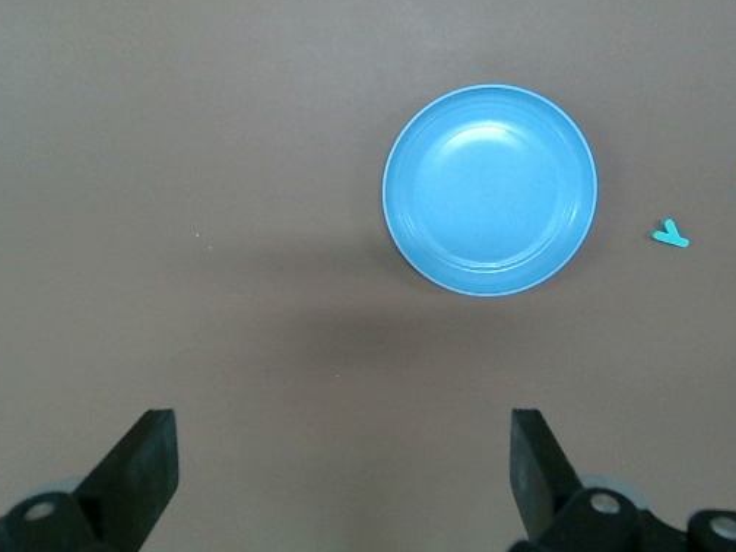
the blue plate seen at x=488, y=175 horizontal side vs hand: right
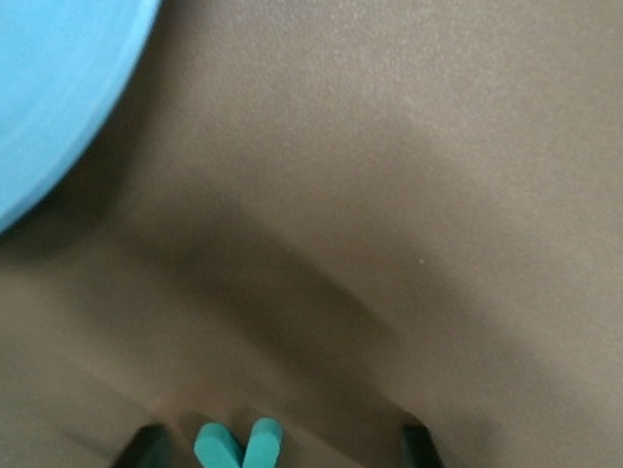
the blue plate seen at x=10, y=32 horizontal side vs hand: left
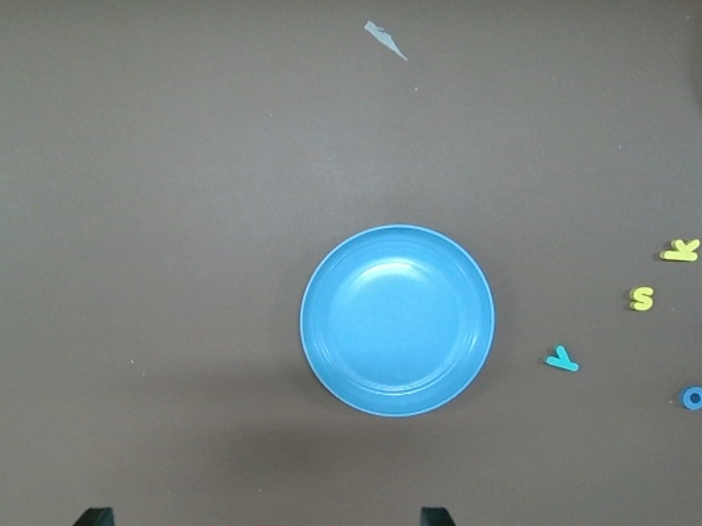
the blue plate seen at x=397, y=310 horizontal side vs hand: right
